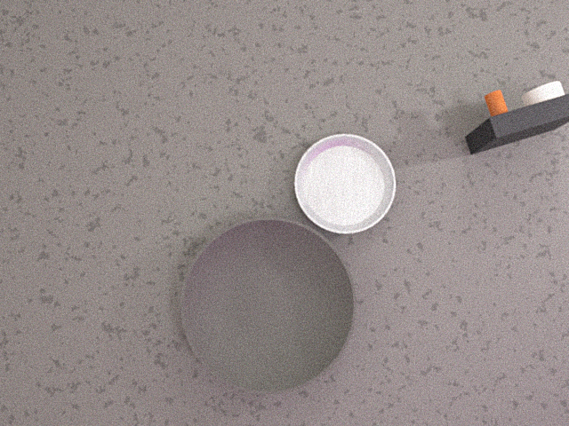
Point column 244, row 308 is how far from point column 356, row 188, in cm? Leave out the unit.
16
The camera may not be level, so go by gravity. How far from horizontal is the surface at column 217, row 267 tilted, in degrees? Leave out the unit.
37
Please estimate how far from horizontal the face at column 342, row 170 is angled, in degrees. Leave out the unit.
0
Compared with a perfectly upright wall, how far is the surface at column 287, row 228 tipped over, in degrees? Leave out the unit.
36
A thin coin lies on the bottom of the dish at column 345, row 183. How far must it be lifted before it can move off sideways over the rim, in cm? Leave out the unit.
1
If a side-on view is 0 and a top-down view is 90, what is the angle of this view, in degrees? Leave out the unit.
83
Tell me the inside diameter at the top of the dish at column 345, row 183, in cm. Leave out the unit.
10
